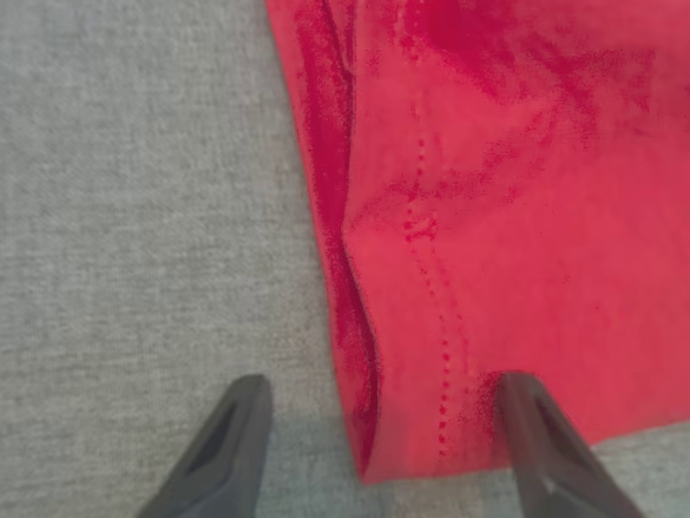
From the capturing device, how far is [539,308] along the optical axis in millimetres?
107

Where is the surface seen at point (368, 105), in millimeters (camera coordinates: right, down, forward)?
(5, -29, 114)

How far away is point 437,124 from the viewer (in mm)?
116

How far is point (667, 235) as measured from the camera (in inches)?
4.52

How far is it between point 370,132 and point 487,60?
1.17 inches

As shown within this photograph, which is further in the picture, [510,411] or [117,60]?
[117,60]

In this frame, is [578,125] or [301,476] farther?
[578,125]

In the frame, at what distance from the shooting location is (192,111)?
0.379ft

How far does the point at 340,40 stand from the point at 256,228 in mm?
42

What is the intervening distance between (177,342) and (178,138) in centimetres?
3.8

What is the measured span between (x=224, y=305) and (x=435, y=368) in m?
0.04

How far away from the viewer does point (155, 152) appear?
0.11 meters

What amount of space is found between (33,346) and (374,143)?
6.9 centimetres

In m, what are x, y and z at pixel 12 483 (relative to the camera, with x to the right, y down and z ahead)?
(-0.053, 0.036, 0.092)

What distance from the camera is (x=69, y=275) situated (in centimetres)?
10.3

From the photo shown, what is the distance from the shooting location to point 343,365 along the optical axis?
10.2cm

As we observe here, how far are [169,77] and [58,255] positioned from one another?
0.04 meters

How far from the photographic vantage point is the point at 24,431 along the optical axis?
0.311 feet

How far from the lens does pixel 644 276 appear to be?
111 mm

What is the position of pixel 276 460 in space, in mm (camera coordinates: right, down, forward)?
(-12, 35, 97)
